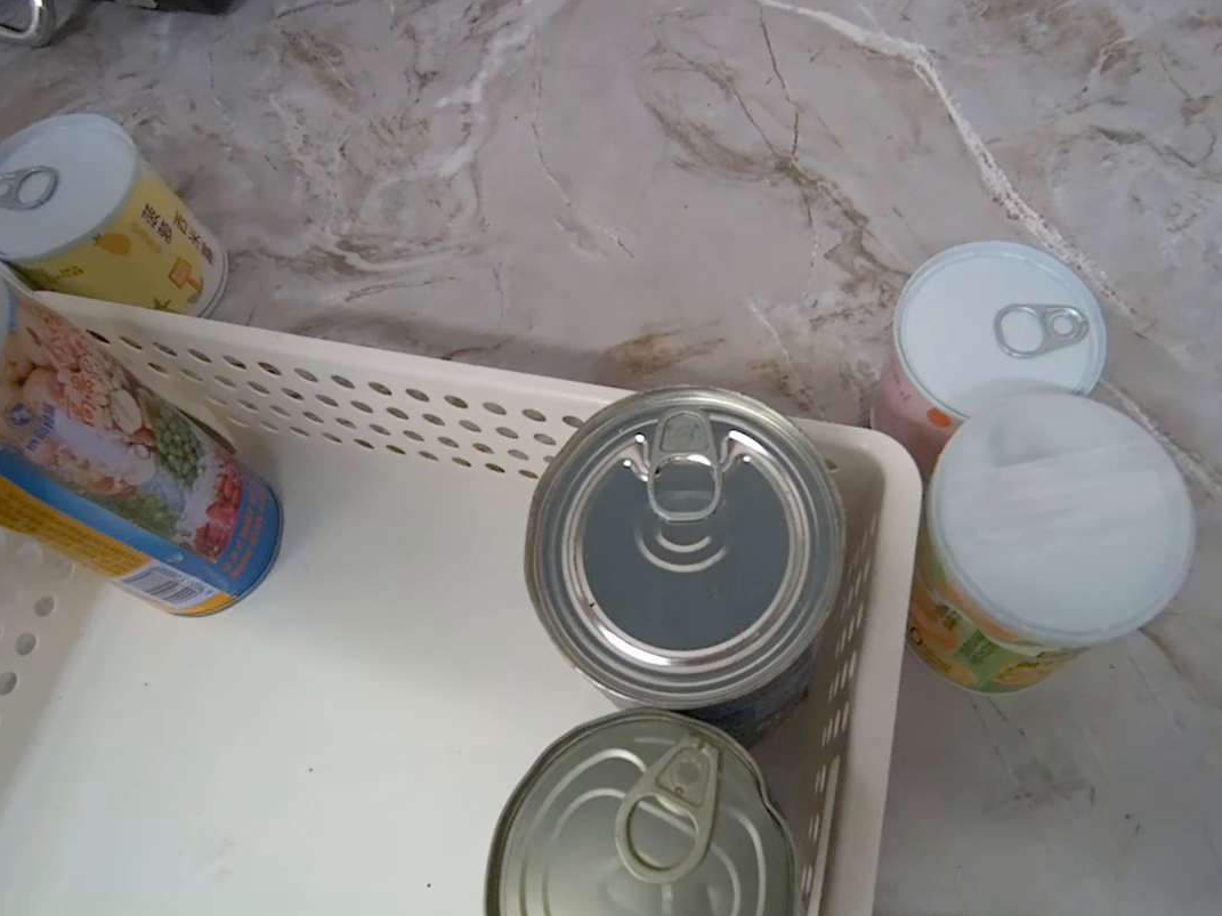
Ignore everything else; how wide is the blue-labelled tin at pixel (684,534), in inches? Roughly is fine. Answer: roughly 3 inches
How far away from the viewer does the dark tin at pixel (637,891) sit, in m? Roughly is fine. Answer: roughly 0.18 meters
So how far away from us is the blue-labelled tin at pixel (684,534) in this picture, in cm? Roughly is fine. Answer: roughly 21 centimeters
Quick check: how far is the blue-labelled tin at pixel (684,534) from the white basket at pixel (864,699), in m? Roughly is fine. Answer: roughly 0.07 meters
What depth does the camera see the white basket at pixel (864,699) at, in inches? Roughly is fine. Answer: roughly 8 inches
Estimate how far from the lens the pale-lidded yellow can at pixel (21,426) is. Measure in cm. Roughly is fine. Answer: roughly 22 centimeters
